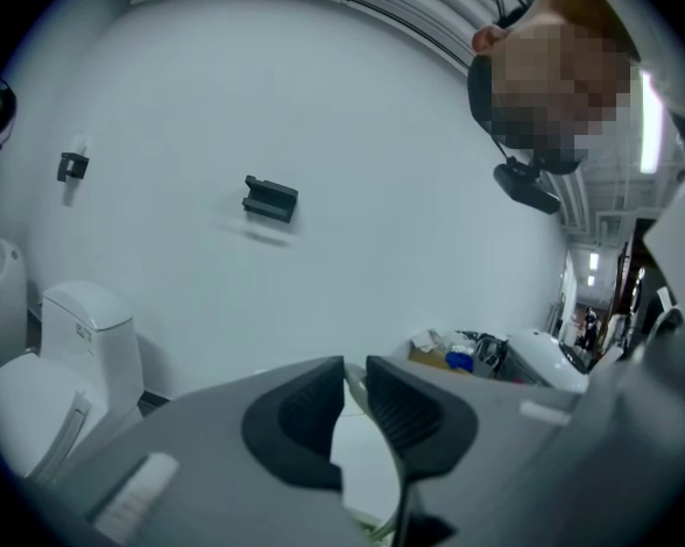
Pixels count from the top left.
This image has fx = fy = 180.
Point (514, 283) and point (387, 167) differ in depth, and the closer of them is point (387, 167).
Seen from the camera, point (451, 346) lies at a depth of 715 mm.
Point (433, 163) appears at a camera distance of 726 mm.
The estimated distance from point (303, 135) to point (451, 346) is 1130 mm.
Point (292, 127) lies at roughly 559 mm from the camera.
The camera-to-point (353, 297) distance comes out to 725 mm.
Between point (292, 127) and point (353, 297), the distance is 737 mm.
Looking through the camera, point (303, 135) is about 575 mm away.
